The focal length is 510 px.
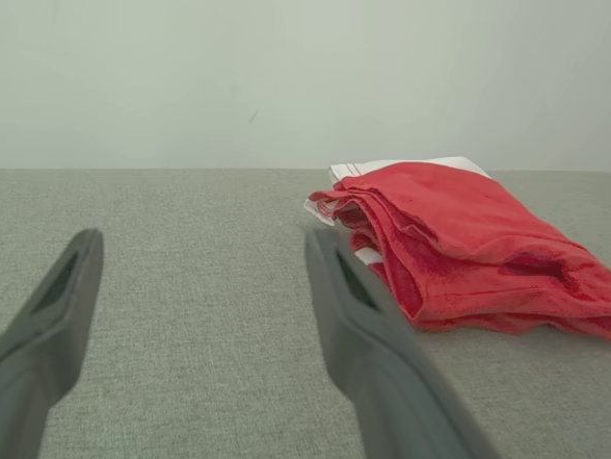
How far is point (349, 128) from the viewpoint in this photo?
76.6 cm

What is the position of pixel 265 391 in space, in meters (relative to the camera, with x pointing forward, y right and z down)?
(0.245, -0.019, 0.075)

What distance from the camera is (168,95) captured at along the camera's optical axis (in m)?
0.65

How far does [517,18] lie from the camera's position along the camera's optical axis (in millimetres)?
769

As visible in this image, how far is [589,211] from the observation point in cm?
51.7

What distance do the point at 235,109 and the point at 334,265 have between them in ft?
2.07

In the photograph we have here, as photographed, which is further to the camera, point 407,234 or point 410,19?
point 410,19

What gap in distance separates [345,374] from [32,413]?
0.05 metres

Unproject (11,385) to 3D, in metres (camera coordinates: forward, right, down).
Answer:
(0.063, -0.038, 0.021)

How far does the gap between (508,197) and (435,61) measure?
18.14 inches

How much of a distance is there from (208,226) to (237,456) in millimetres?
181

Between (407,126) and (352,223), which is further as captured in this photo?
(407,126)

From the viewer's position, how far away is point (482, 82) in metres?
0.80

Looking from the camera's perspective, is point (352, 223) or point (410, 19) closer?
point (352, 223)

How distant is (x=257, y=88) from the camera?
69.1 cm

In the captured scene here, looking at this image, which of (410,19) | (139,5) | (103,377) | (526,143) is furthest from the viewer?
(526,143)

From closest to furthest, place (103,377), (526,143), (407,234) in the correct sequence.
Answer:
(103,377) → (407,234) → (526,143)

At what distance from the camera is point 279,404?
241mm

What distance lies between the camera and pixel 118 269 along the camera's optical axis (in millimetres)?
298

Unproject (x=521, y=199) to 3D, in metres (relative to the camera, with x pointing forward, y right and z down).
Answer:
(0.525, 0.196, -0.029)

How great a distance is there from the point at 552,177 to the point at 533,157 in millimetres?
299

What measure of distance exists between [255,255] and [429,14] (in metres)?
0.53

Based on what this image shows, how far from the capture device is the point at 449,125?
0.82m
